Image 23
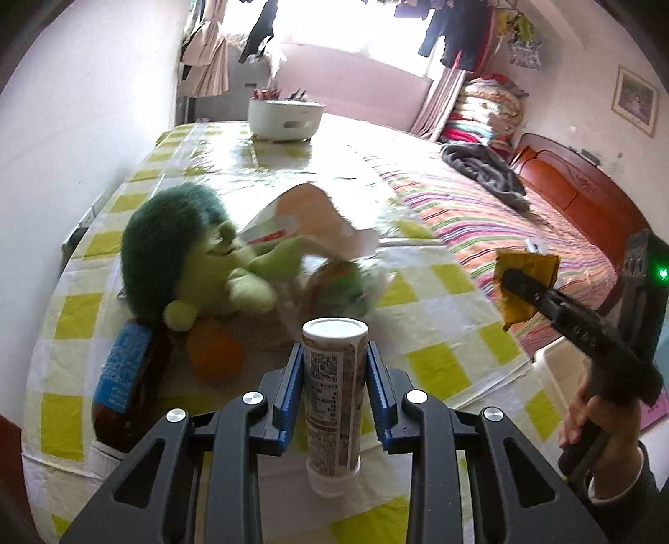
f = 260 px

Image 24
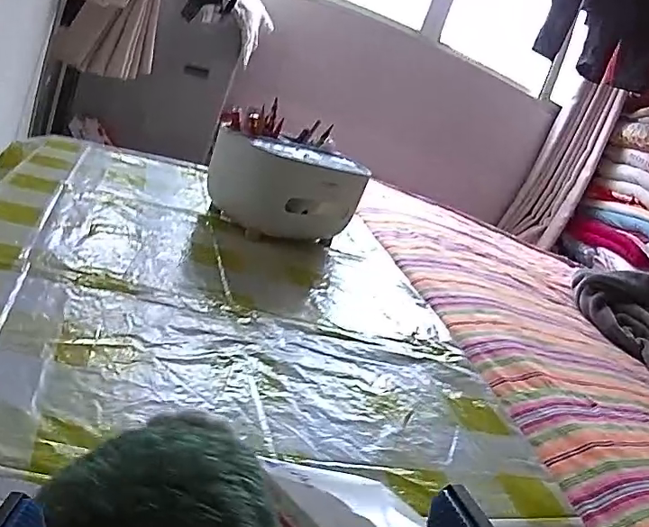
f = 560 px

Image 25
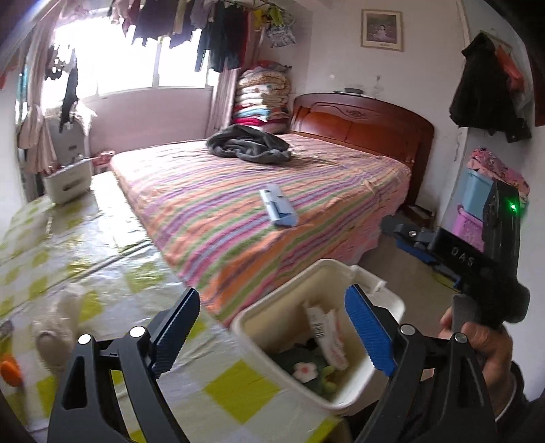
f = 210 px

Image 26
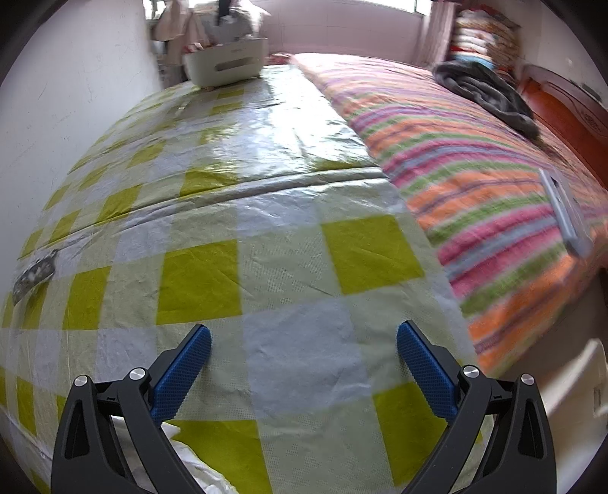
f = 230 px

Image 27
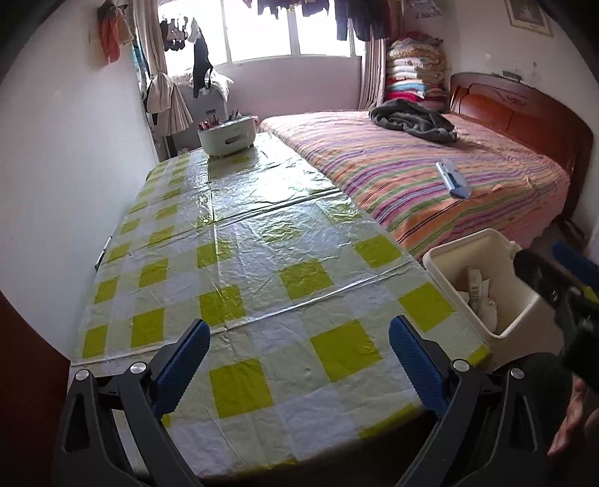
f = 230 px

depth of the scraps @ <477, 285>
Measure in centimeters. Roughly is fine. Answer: 32 centimeters
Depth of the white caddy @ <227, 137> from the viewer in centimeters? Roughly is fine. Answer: 70 centimeters
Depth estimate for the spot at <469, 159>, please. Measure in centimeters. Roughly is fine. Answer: 61 centimeters
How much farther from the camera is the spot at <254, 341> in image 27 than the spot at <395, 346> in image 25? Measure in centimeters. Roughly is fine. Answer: 16 centimeters
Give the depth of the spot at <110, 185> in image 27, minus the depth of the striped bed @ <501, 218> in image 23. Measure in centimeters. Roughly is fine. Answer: 9 centimeters
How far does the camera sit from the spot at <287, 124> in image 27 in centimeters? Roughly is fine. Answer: 111 centimeters
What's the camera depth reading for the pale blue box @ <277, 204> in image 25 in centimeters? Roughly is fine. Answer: 43 centimeters
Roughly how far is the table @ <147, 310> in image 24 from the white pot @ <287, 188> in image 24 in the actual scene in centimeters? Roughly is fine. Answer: 29 centimeters
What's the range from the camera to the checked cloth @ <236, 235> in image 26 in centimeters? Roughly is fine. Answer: 15 centimeters
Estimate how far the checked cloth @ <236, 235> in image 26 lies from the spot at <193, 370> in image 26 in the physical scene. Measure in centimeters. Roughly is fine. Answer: 9 centimeters
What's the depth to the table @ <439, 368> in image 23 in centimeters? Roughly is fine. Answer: 22 centimeters
